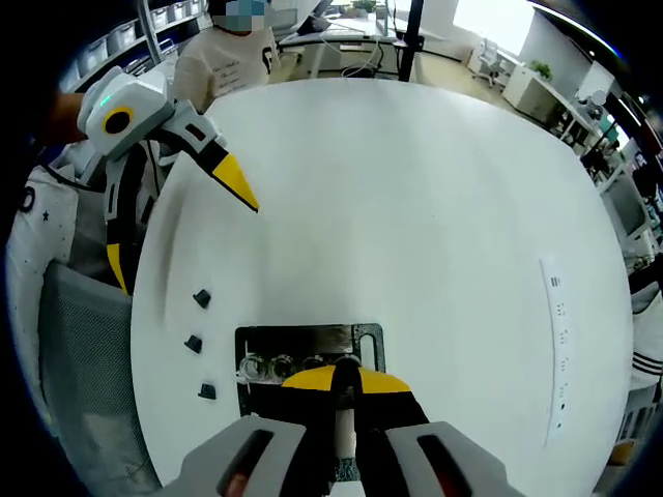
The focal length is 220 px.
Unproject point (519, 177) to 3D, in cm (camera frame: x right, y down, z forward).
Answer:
(32.1, -15.2, 27.5)

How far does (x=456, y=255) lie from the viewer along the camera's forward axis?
22.2cm

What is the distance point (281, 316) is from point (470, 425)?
23.6cm

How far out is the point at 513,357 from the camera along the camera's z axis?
0.180 m

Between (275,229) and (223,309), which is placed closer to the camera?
(223,309)

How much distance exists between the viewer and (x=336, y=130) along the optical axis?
0.949 ft

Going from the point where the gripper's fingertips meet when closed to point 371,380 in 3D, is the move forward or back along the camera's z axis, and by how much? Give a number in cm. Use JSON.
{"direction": "back", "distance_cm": 3.4}

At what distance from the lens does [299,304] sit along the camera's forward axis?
0.203 meters

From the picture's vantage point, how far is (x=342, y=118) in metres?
0.302

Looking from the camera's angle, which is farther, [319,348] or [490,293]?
[490,293]

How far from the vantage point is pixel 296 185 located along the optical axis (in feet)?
0.823

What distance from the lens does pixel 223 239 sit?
0.226 m

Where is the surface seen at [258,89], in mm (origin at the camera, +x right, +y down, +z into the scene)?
(-186, -393, 359)

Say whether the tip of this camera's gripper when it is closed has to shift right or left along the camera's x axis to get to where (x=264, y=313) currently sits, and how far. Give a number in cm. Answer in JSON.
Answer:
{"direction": "left", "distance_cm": 7.7}

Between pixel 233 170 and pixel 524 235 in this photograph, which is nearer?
pixel 233 170

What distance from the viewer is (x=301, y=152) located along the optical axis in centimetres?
27.2

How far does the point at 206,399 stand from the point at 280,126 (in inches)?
15.22

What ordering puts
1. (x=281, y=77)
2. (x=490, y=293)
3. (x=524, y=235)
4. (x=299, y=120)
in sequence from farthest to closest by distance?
(x=281, y=77) > (x=299, y=120) > (x=524, y=235) > (x=490, y=293)

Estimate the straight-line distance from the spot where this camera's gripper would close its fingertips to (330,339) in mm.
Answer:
29

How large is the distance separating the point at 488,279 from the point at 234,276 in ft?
0.923

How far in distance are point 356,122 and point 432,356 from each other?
0.338 metres

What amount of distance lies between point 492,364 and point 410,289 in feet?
0.434

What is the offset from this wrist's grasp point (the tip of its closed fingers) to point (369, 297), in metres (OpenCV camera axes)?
(0.023, -0.028, 0.081)

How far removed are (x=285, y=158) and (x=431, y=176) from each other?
0.197 meters

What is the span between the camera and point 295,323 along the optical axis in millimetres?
197

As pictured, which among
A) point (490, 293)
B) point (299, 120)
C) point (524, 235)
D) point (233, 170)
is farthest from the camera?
point (299, 120)

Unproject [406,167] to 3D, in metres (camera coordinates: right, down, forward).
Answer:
(0.088, -0.127, 0.264)
